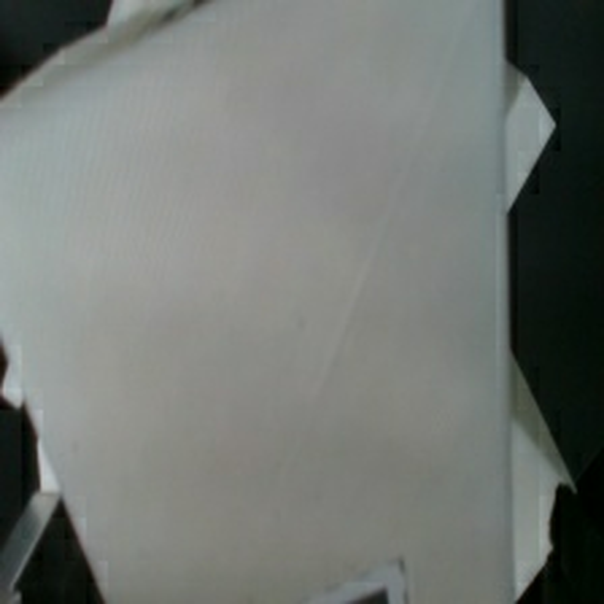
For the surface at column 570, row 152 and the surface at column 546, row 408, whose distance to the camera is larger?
surface at column 546, row 408
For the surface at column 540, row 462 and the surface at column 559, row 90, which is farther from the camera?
surface at column 559, row 90
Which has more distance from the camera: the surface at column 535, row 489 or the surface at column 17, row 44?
surface at column 17, row 44
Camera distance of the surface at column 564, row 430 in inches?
10.7
